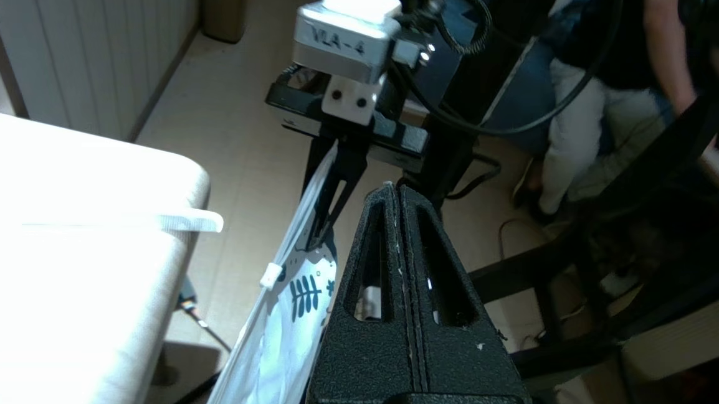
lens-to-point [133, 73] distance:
1.28m
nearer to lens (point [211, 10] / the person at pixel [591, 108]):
the person at pixel [591, 108]
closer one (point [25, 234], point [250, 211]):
point [25, 234]
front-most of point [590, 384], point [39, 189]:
point [39, 189]
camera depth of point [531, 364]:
0.28m
